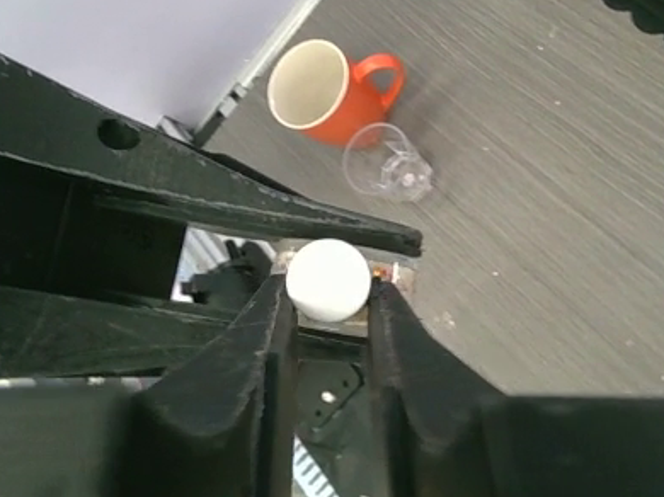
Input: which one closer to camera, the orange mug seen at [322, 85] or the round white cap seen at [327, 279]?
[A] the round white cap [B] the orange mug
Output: A
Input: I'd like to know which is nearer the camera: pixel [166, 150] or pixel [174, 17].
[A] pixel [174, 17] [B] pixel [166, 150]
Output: B
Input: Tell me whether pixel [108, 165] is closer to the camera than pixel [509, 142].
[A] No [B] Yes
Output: B
